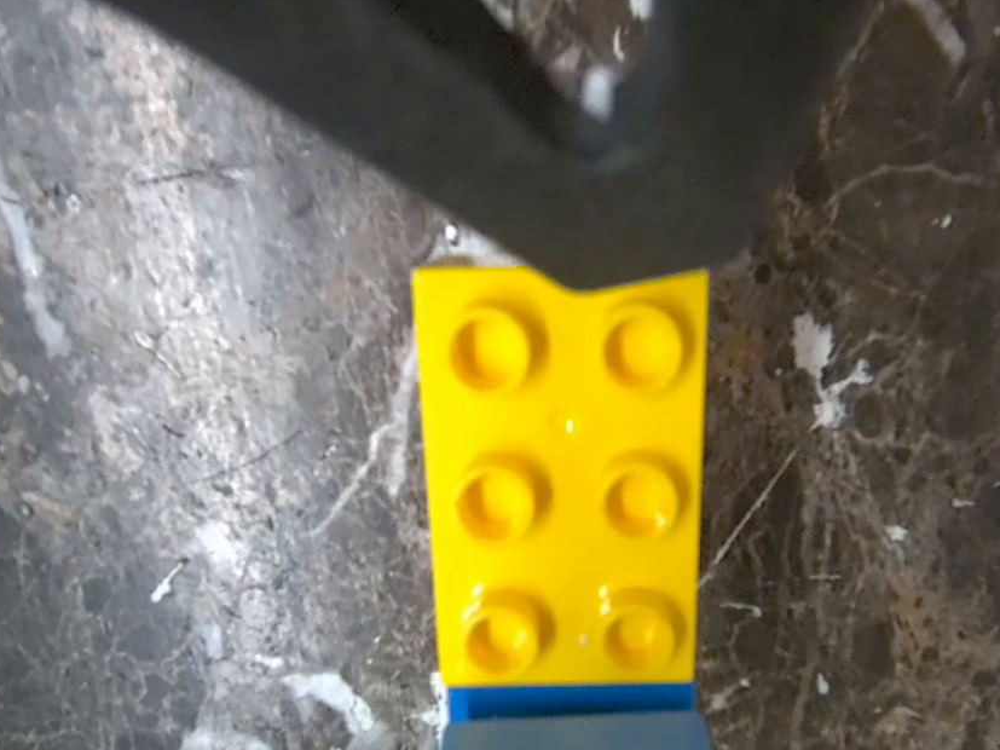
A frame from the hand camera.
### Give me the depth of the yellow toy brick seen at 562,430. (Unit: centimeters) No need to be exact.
9 cm

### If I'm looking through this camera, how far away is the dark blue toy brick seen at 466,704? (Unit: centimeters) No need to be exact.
10 cm

